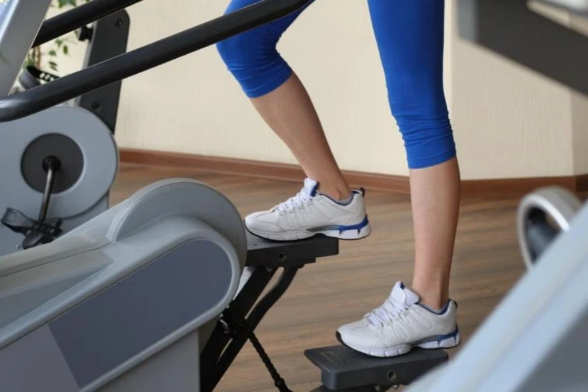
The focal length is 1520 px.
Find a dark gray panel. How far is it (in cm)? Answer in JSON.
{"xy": [142, 308], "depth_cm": 311.7}
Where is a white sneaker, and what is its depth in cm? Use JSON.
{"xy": [401, 326], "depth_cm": 321.4}
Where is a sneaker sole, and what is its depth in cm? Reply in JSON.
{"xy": [404, 347], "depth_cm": 322.8}
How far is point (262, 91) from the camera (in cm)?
350.7
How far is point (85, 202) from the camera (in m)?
4.565
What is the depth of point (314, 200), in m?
3.525
